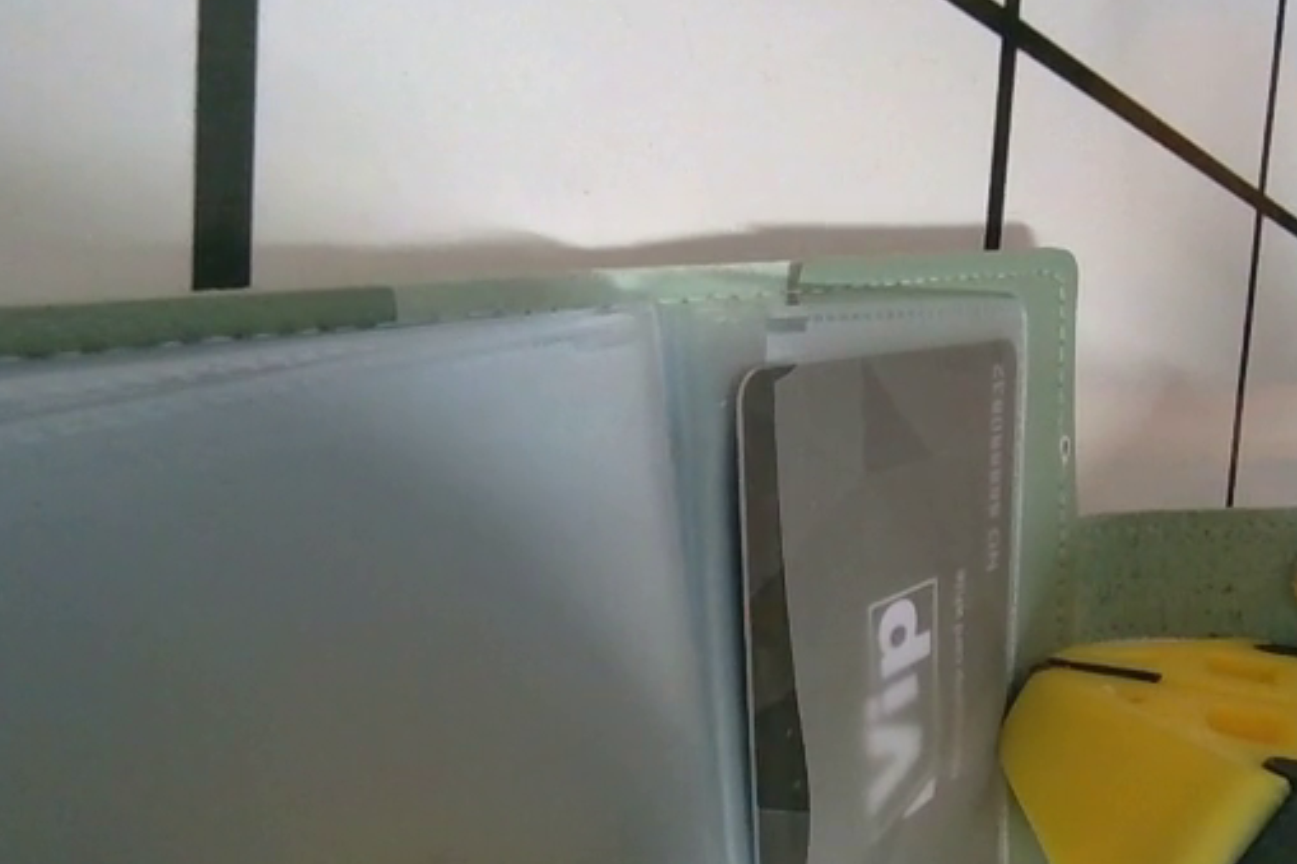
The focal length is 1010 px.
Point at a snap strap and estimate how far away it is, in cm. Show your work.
Location: (1280, 574)
Opposite edges: (1249, 511), (1249, 638)
Span in the image = 638 - 511 = 127 px
Actual span ≈ 2.0 cm
Distance = focal length * actual span / span in the image = 1010 * 2.0 / 127 = 15.9 cm
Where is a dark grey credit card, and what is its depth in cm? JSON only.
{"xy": [908, 638], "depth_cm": 12.1}
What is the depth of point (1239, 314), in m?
0.205
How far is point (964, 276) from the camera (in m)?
0.129
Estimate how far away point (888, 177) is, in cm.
12.2
